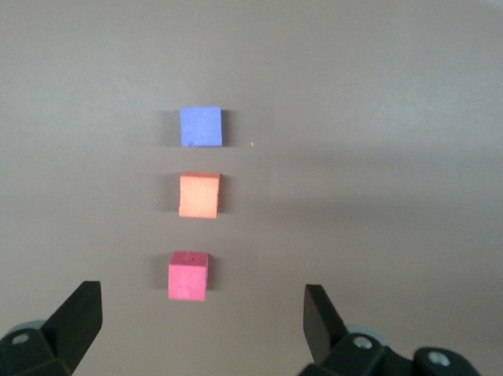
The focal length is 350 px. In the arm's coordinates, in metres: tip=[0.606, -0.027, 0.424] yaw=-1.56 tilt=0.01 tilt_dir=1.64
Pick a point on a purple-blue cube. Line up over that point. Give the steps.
Purple-blue cube: at (202, 127)
Where the gripper would land: (222, 188)
Error right in the picture ≈ -0.028 m
Error up in the picture ≈ 0.101 m
Picture right, in the arm's axes = (cos(yaw), sin(yaw)) = (cos(-1.56), sin(-1.56)) = (0.011, -1.000)
Picture up, in the arm's axes = (-sin(yaw), cos(yaw)) = (1.000, 0.011)
Move = error right × picture right + error up × picture up = -0.028 × (0.011, -1.000) + 0.101 × (1.000, 0.011) = (0.101, 0.029) m
Target = tip + move = (0.606, -0.027) + (0.101, 0.029) = (0.707, 0.002) m
Distance to move = √(0.101² + 0.029²) = 0.105 m
Lined up already (within 0.02 m)? 0.105 ≥ 0.02, so no
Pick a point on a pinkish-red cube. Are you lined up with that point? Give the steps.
Pinkish-red cube: at (187, 278)
Where the gripper would land: (222, 188)
Error right in the picture ≈ -0.056 m
Error up in the picture ≈ -0.138 m
Picture right, in the arm's axes = (cos(yaw), sin(yaw)) = (cos(-1.56), sin(-1.56)) = (0.011, -1.000)
Picture up, in the arm's axes = (-sin(yaw), cos(yaw)) = (1.000, 0.011)
Move = error right × picture right + error up × picture up = -0.056 × (0.011, -1.000) + (-0.138) × (1.000, 0.011) = (-0.139, 0.054) m
Target = tip + move = (0.606, -0.027) + (-0.139, 0.054) = (0.467, 0.027) m
Distance to move = √((-0.139)² + 0.054²) = 0.149 m
Lined up (within 0.02 m)? 0.149 ≥ 0.02, so no
